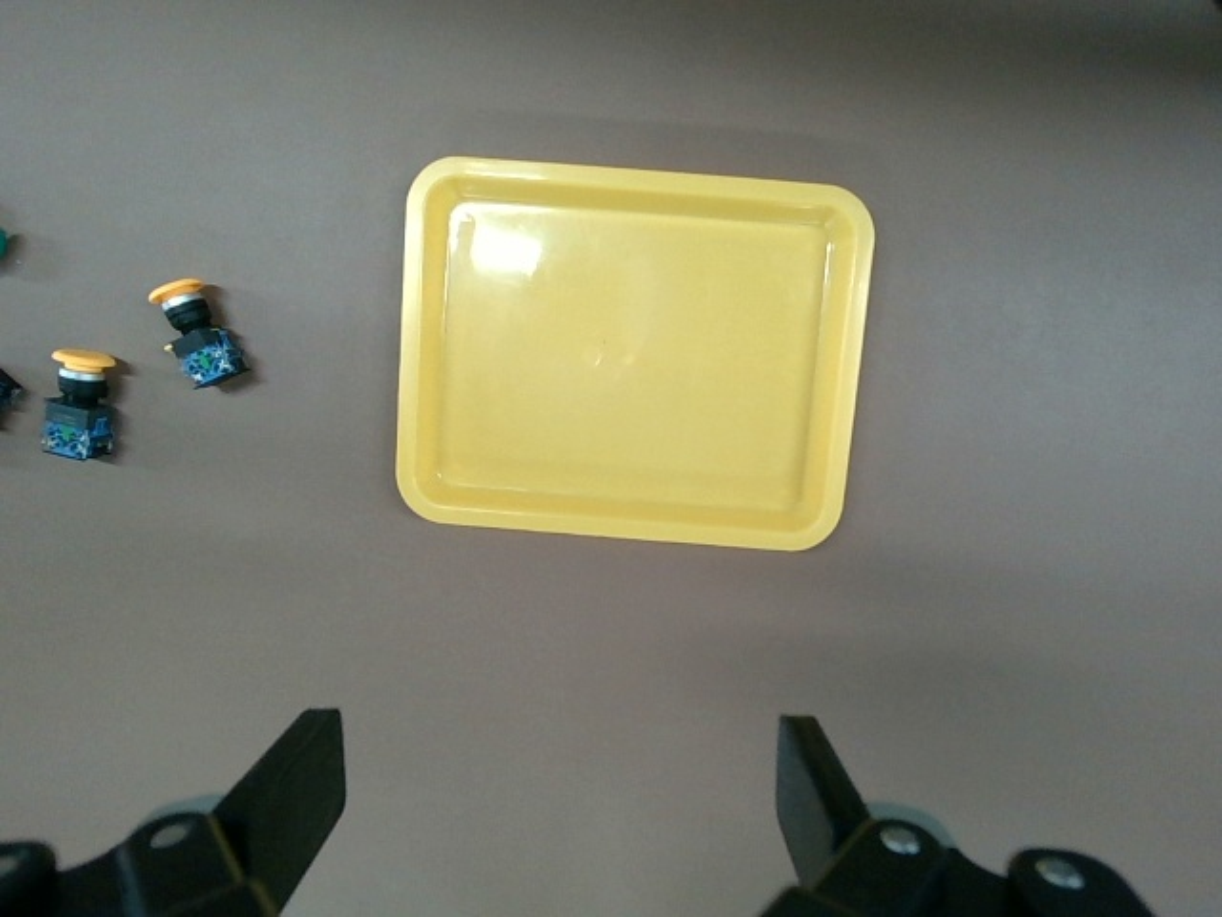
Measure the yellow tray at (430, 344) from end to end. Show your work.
Physical size ≈ 33.7 cm
Opposite edges: (401, 336), (858, 372)
Size in the image = √((858 - 401)² + (372 - 336)²) = 458 px
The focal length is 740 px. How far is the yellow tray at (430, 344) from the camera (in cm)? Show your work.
Depth = focal length · physical size / size in the image = 740 · 33.7 / 458 = 54.4 cm
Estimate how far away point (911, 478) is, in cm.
57.0
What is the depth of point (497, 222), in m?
0.55
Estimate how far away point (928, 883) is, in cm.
9.6
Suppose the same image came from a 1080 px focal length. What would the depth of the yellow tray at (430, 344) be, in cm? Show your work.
Depth = focal length · physical size / size in the image = 1080 · 33.7 / 458 = 79.5 cm
